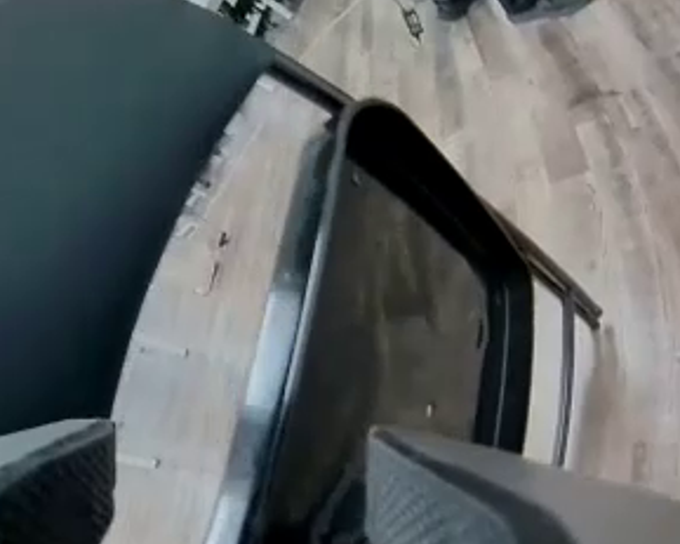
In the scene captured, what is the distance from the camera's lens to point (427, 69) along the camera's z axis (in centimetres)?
140.2

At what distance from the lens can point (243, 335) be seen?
69.71 inches

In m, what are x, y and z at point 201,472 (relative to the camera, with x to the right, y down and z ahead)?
(-0.648, 1.031, 1.574)

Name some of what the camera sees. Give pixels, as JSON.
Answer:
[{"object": "seat panel", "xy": [412, 326]}]

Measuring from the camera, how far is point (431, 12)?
1.488 meters

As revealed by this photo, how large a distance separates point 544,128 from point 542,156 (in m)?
0.090

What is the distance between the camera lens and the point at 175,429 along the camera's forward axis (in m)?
1.943

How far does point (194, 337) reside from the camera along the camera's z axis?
7.250ft

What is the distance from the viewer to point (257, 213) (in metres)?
2.139

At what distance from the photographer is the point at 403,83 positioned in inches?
58.56

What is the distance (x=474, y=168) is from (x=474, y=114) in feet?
0.706

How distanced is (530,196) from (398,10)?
4.688 feet

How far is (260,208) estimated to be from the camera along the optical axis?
2.147 metres

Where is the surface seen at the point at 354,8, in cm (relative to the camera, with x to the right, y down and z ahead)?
(19.0, -178.9, 213.9)

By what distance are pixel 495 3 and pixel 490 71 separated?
369 millimetres
